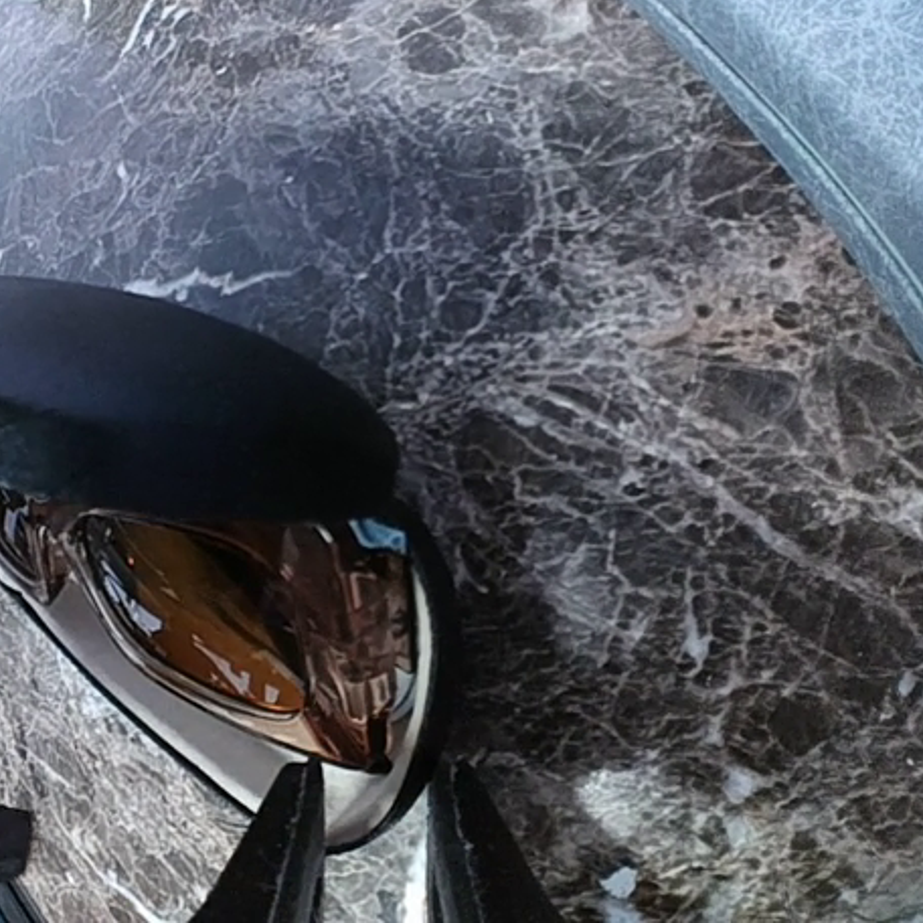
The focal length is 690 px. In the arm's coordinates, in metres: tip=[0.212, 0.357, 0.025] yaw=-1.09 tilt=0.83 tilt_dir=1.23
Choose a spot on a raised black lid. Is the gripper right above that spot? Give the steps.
Raised black lid: at (90, 397)
Spot straight below the gripper: (376, 791)
Gap right in the picture ≈ -0.002 m
Gap up in the picture ≈ 0.053 m
Picture right, in the arm's axes = (cos(yaw), sin(yaw)) = (cos(-1.09), sin(-1.09)) = (0.462, -0.887)
Picture up, in the arm's axes = (-sin(yaw), cos(yaw)) = (0.887, 0.462)
Move = gap right · picture right + gap up · picture up = -0.002 · (0.462, -0.887) + 0.053 · (0.887, 0.462) = (0.046, 0.026) m
Target = tip + move = (0.212, 0.357) + (0.046, 0.026) = (0.258, 0.383) m
Distance to move = √(0.046² + 0.026²) = 0.053 m
Lined up (within 0.02 m)? 0.053 ≥ 0.02, so no
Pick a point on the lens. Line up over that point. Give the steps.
Lens: at (221, 610)
Spot straight below the gripper: (376, 791)
Gap right in the picture ≈ -0.027 m
Gap up in the picture ≈ 0.026 m
Picture right, in the arm's axes = (cos(yaw), sin(yaw)) = (cos(-1.09), sin(-1.09)) = (0.462, -0.887)
Picture up, in the arm's axes = (-sin(yaw), cos(yaw)) = (0.887, 0.462)
Move = gap right · picture right + gap up · picture up = -0.027 · (0.462, -0.887) + 0.026 · (0.887, 0.462) = (0.011, 0.036) m
Target = tip + move = (0.212, 0.357) + (0.011, 0.036) = (0.223, 0.393) m
Distance to move = √(0.011² + 0.036²) = 0.038 m
Lined up to begin with (within 0.02 m)? 0.038 ≥ 0.02, so no
